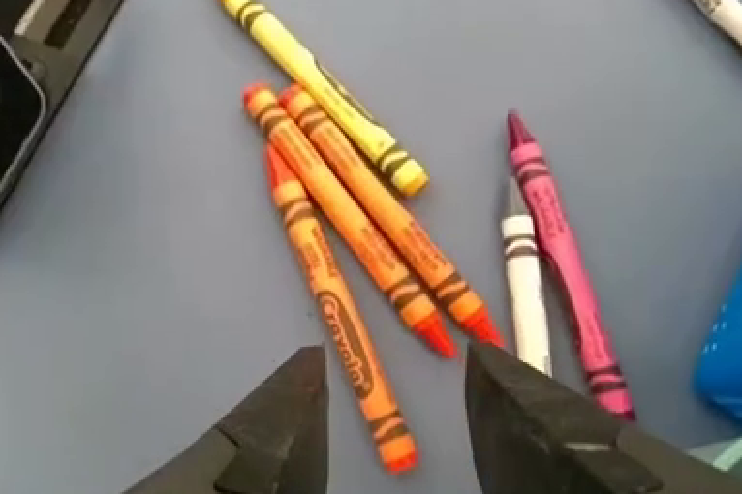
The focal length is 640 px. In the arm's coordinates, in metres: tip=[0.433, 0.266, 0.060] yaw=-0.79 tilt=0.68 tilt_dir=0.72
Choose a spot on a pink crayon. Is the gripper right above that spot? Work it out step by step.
Pink crayon: at (555, 235)
Spot straight below the gripper: (369, 416)
Offset right in the image: about 0.051 m
Offset up in the image: about 0.049 m
Image right, in the arm's axes = (cos(yaw), sin(yaw)) = (cos(-0.79), sin(-0.79)) = (0.704, -0.710)
Image up, in the arm's axes = (-sin(yaw), cos(yaw)) = (0.710, 0.704)
Move = offset right * image right + offset up * image up = 0.051 * (0.704, -0.710) + 0.049 * (0.710, 0.704) = (0.071, -0.002) m
New position = tip + move = (0.433, 0.266) + (0.071, -0.002) = (0.504, 0.264) m
Distance to move = sqrt(0.071^2 + (-0.002)^2) = 0.071 m
Lined up (within 0.02 m)? 0.071 >= 0.02, so no
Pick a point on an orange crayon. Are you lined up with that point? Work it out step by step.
Orange crayon: at (396, 279)
Spot straight below the gripper: (369, 416)
Offset right in the image: about 0.007 m
Offset up in the image: about 0.035 m
Image right, in the arm's axes = (cos(yaw), sin(yaw)) = (cos(-0.79), sin(-0.79)) = (0.704, -0.710)
Image up, in the arm's axes = (-sin(yaw), cos(yaw)) = (0.710, 0.704)
Move = offset right * image right + offset up * image up = 0.007 * (0.704, -0.710) + 0.035 * (0.710, 0.704) = (0.030, 0.020) m
New position = tip + move = (0.433, 0.266) + (0.030, 0.020) = (0.463, 0.286) m
Distance to move = sqrt(0.030^2 + 0.020^2) = 0.036 m
Lined up (within 0.02 m)? 0.036 >= 0.02, so no
